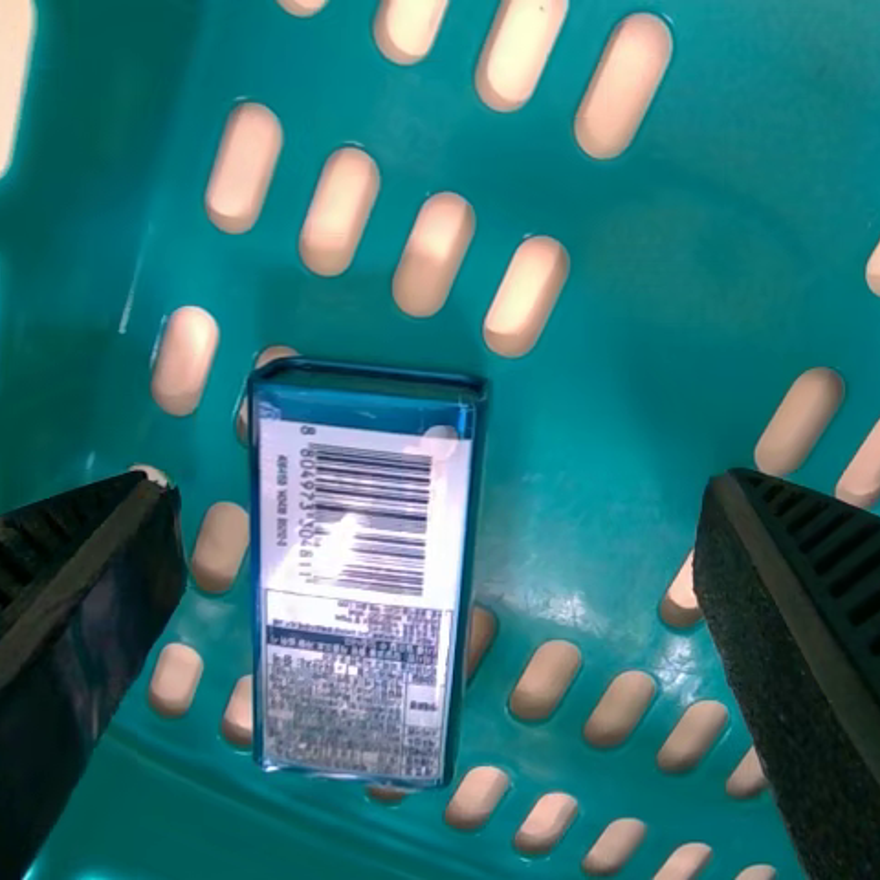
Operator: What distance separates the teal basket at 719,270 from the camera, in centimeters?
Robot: Looks like 12.6 centimeters.
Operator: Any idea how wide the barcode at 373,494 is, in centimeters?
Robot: Looks like 1.8 centimeters.
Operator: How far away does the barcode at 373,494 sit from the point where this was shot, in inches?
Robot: 4.6 inches.
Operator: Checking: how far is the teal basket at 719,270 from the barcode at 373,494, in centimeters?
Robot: Somewhere around 7.1 centimeters.
